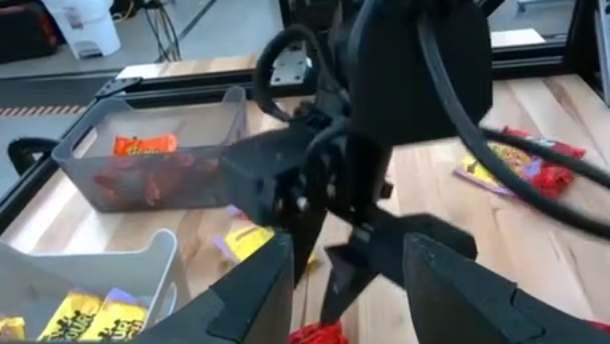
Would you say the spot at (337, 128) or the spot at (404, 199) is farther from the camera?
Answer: spot at (404, 199)
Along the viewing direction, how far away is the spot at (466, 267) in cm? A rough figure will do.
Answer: 8
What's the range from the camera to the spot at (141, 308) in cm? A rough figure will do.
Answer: 35
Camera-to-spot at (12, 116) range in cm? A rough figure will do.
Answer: 279
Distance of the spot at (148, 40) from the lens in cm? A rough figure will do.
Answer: 363
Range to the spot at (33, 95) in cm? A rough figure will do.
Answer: 303
